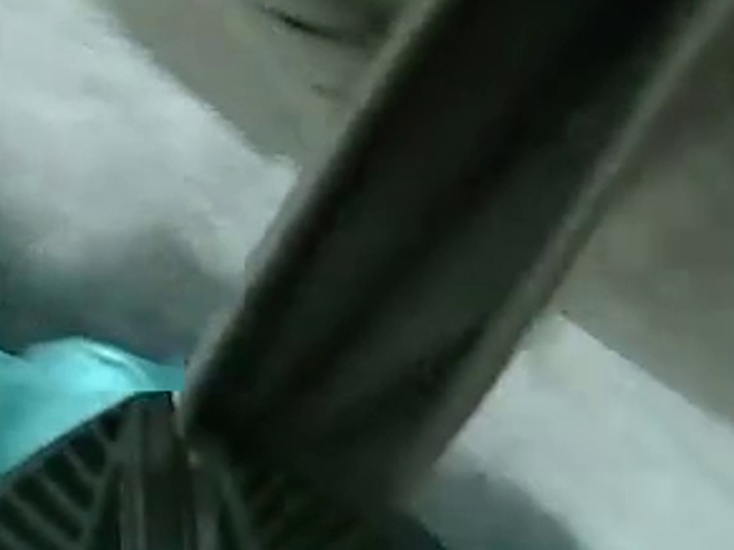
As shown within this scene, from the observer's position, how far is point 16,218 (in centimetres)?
27.3

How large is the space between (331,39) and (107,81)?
0.192 feet

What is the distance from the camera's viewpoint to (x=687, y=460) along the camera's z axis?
24.6 centimetres

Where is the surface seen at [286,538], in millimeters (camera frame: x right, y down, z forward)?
(-8, 24, 107)

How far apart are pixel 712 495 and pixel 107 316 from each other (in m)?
0.14

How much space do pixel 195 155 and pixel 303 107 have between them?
0.097ft

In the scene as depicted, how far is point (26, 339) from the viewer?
0.919ft

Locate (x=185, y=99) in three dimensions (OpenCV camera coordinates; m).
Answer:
(-0.041, -0.040, 0.255)

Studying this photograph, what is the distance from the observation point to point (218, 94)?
0.25 meters

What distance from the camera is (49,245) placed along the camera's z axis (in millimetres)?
272

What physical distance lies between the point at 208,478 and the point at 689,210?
0.13 m

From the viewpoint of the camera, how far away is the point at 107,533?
0.364 feet

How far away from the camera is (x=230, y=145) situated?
0.26 meters

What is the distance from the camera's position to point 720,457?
0.24m

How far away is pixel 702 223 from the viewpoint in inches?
8.54

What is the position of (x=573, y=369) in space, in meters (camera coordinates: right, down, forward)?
(0.043, 0.020, 0.248)

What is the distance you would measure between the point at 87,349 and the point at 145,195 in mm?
44
